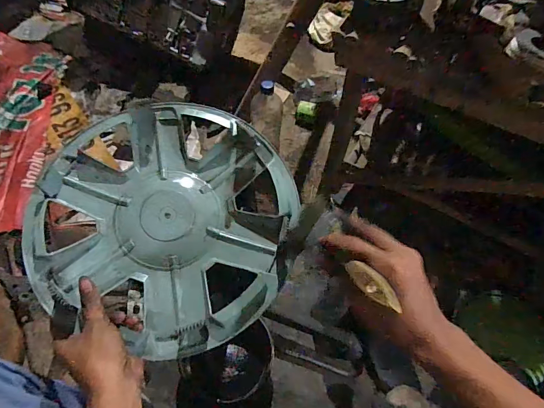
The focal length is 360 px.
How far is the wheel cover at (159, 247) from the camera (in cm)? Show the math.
Edges: (23, 216), (299, 216)
Actual span ≈ 37.3 cm
Apparent span = 299 - 23 = 276 px
Depth = focal length × actual span / apparent span = 360 × 37.3 / 276 = 48.7 cm
